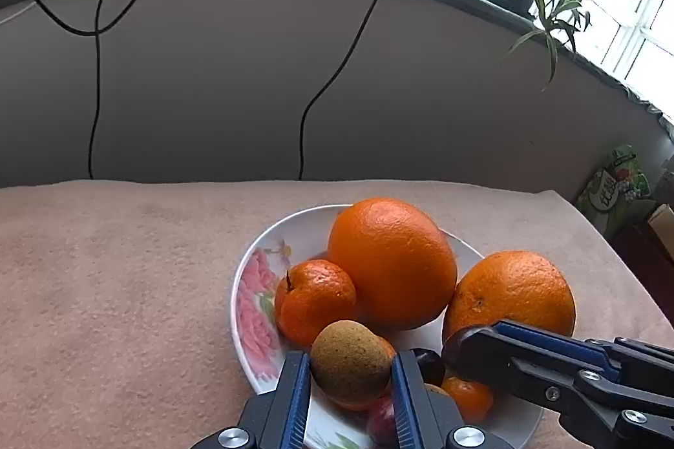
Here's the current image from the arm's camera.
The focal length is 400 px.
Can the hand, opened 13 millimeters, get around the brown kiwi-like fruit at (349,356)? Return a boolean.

False

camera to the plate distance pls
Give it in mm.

I'd say 154 millimeters.

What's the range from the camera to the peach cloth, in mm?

About 150 millimeters.

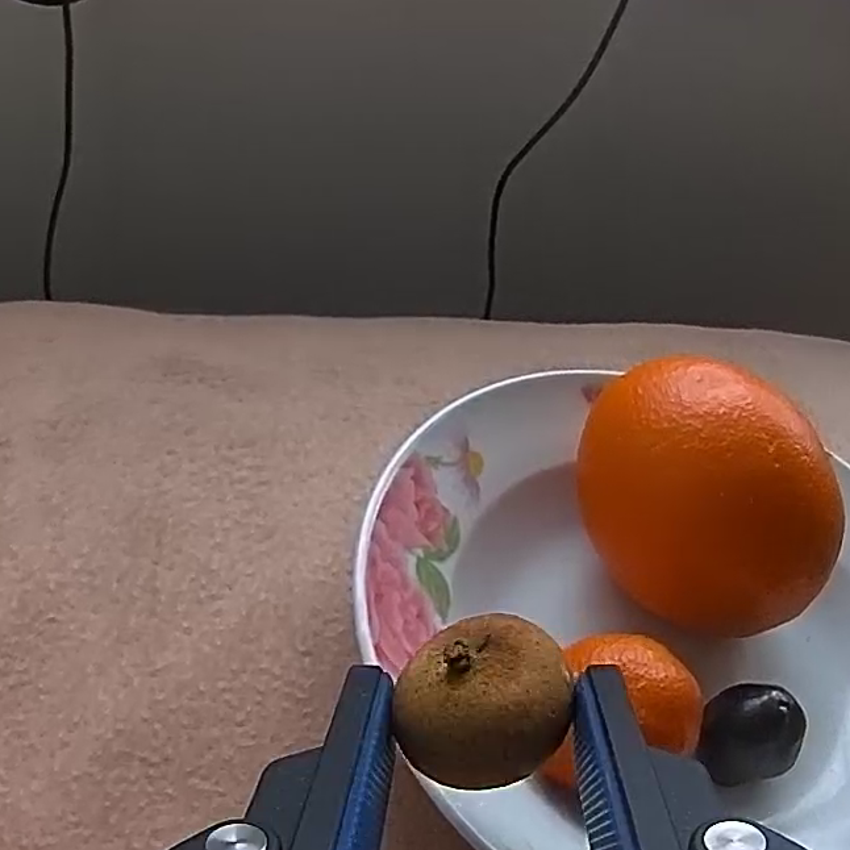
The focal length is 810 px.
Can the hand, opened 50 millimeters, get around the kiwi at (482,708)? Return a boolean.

True

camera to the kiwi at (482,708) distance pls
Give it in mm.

I'd say 108 millimeters.

